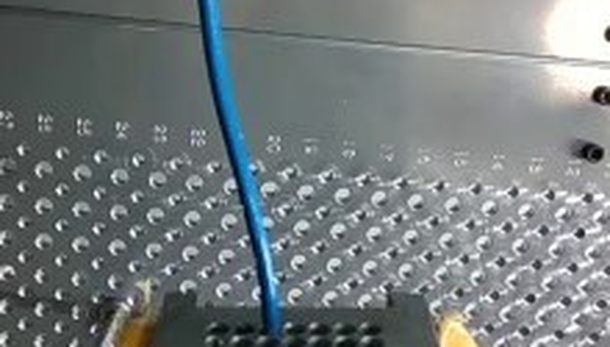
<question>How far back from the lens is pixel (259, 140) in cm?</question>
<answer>44.0</answer>
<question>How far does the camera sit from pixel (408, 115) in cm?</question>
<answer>44.0</answer>
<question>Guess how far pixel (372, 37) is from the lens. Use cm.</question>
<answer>43.0</answer>
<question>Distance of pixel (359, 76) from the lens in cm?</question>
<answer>43.4</answer>
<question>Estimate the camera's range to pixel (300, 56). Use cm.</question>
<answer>43.1</answer>
